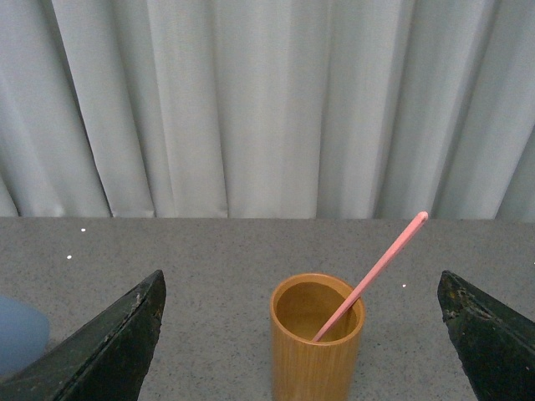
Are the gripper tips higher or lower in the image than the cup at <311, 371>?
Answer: higher
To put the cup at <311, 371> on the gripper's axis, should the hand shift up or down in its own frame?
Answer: down
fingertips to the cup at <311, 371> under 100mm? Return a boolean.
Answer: false
